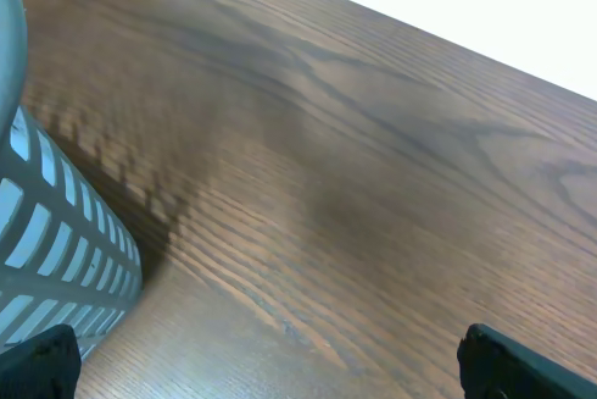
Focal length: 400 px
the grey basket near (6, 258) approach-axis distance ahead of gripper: 2.0 inches
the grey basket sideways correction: left: 3.7 inches
